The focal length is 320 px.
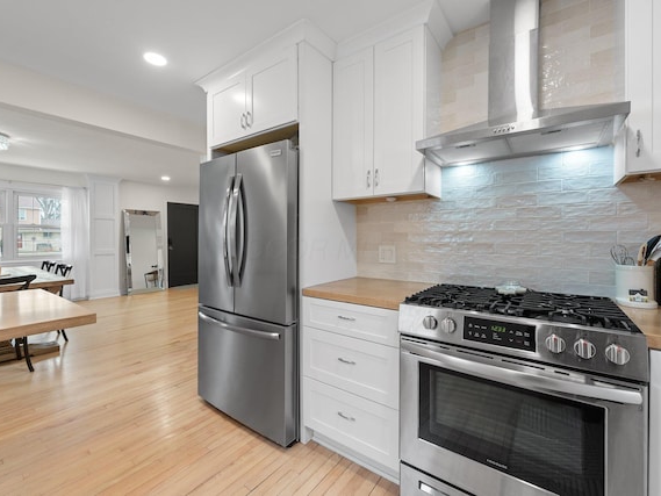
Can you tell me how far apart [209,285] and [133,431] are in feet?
3.42

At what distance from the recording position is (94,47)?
2.01m

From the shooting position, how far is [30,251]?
5.70 meters

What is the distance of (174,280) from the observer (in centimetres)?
775

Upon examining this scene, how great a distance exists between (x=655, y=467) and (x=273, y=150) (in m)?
2.02

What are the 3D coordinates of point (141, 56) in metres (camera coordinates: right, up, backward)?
(-1.29, 1.31, -2.12)

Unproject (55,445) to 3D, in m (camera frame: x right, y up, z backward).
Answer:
(-1.68, -1.20, -1.88)

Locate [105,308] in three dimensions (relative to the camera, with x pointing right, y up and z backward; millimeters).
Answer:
(-3994, -1067, -5483)

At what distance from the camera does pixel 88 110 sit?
104 inches

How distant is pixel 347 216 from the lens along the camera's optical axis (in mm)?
2318

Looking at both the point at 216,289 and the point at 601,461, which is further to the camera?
the point at 216,289

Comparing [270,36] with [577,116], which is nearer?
[577,116]

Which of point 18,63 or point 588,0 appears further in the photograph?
point 18,63

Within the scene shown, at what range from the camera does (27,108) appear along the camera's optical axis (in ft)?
7.58

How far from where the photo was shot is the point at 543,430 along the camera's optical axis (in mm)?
1178

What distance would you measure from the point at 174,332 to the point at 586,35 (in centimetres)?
470

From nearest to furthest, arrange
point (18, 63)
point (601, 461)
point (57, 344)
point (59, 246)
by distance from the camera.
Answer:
1. point (601, 461)
2. point (18, 63)
3. point (57, 344)
4. point (59, 246)

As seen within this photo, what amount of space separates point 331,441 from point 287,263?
109 centimetres

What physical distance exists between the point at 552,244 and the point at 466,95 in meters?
0.99

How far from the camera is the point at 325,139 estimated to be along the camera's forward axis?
6.77 feet

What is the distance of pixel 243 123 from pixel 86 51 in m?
1.12

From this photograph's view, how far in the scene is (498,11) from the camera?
1697mm

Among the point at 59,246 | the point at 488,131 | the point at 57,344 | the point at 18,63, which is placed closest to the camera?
the point at 488,131
